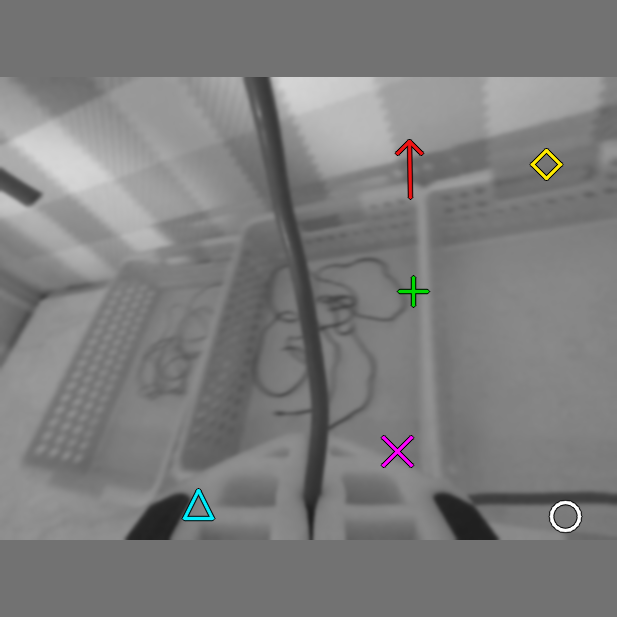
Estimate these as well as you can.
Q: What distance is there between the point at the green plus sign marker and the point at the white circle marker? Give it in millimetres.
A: 226
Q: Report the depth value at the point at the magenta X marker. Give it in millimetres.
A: 328
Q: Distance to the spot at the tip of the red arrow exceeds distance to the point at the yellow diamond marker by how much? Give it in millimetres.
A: 61
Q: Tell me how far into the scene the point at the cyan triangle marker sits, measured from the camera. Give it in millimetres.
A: 61
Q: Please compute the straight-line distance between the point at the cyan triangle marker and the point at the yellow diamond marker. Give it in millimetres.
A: 381
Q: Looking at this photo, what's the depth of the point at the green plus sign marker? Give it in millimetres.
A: 403
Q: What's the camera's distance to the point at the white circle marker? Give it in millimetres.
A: 262
